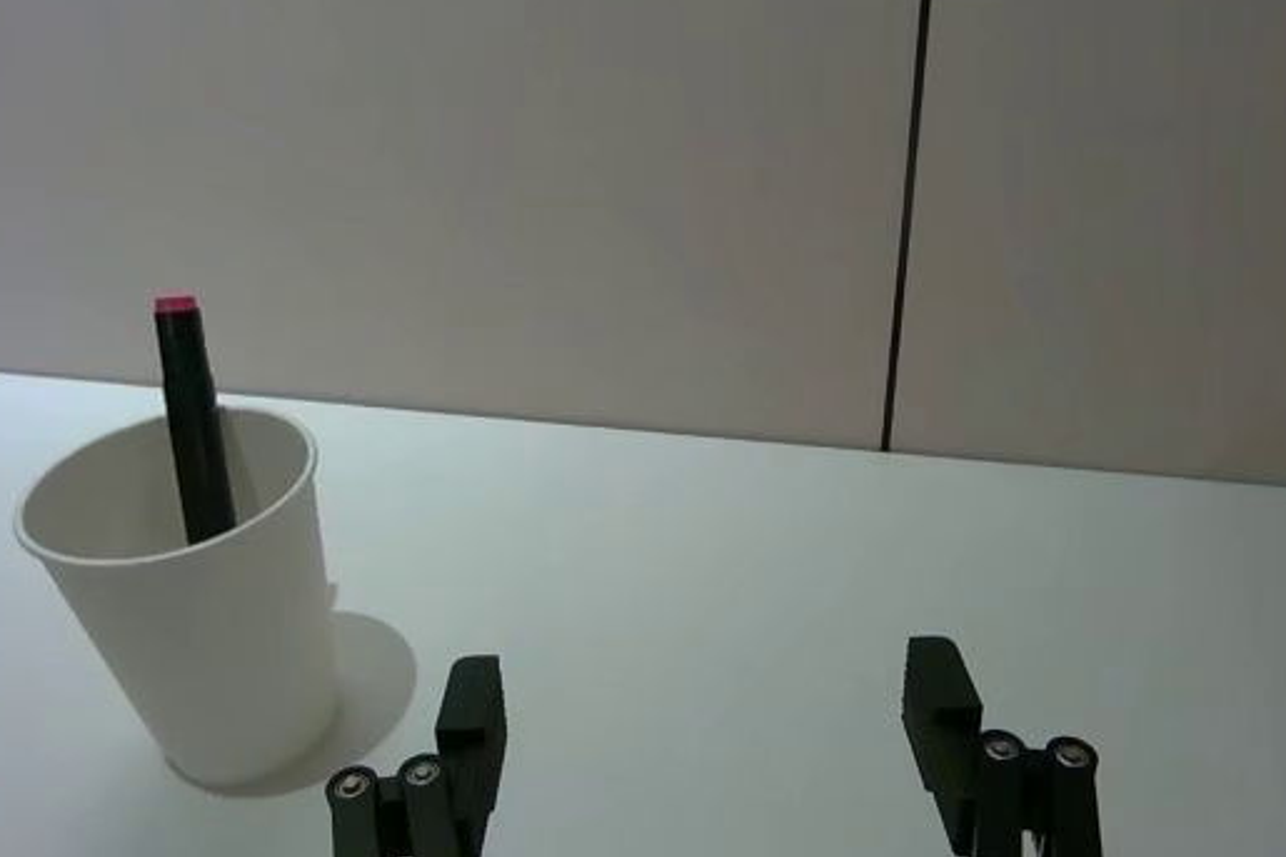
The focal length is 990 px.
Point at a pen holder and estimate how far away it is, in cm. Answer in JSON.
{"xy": [215, 638], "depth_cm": 30.4}
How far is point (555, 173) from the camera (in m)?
0.482
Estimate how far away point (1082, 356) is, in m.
0.469
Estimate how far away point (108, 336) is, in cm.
59.7
